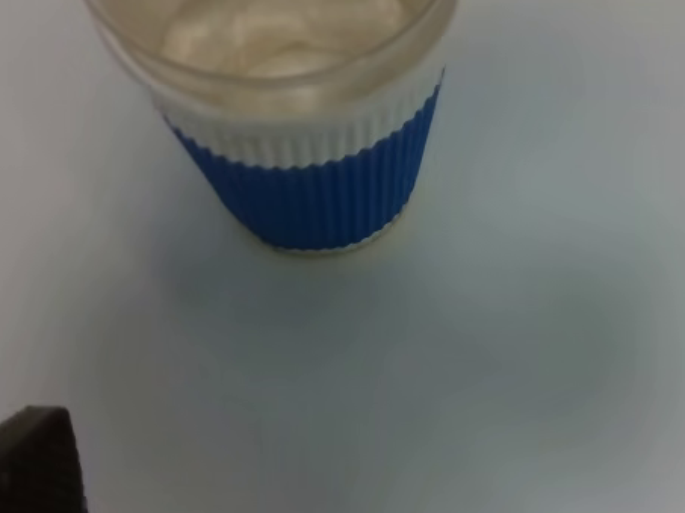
Question: How far sideways, vertically and forward or back is the cup near 278,20 from the tool tip?
(1) 40 mm to the right, 39 mm up, 139 mm forward (2) 40 mm to the left, 39 mm up, 139 mm forward (3) 40 mm to the left, 39 mm down, 139 mm forward (4) 40 mm to the right, 39 mm down, 139 mm forward
Answer: 2

